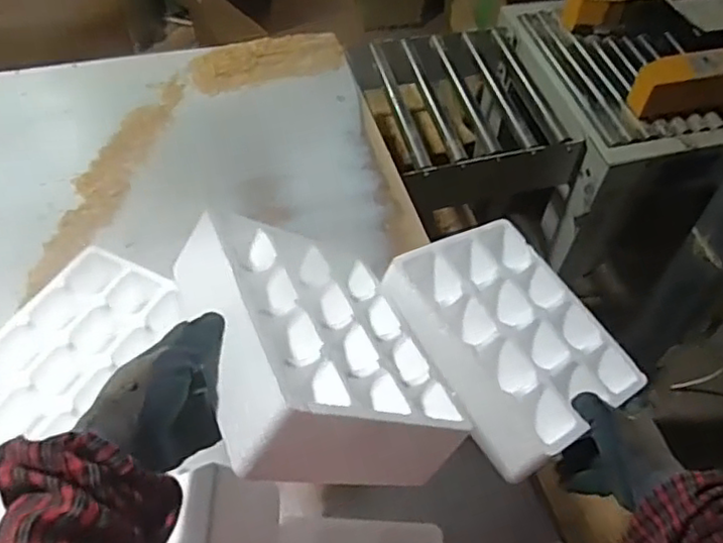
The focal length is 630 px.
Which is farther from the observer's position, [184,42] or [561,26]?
[184,42]

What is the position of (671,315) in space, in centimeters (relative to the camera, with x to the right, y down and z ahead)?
(55.2, 7.8, 109.2)

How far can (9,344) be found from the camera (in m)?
0.725

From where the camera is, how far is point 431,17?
2691 millimetres

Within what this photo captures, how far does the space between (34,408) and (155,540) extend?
380 millimetres

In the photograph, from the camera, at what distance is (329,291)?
586 mm

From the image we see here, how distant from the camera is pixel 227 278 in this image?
1.618ft

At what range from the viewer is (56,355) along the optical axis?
0.723 meters

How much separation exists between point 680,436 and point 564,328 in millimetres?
1262

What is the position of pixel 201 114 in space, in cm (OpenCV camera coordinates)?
(-26.9, -26.5, 109.0)

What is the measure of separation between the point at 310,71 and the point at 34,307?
639 mm

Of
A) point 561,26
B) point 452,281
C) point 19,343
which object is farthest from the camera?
point 561,26

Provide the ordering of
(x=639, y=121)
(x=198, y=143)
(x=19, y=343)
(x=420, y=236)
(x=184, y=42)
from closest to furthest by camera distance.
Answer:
(x=19, y=343)
(x=420, y=236)
(x=198, y=143)
(x=639, y=121)
(x=184, y=42)

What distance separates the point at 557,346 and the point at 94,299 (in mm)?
531

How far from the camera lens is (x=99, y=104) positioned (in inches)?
42.38

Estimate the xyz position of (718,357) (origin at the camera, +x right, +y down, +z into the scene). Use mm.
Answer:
(907, 219, 1549)

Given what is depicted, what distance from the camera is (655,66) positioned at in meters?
1.214

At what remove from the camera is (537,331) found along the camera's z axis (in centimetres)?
65.8

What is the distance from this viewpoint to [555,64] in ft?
4.401

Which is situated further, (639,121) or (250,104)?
(639,121)

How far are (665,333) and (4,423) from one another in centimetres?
102.1

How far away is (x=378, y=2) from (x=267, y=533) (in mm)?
2454

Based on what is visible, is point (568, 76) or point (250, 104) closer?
point (250, 104)
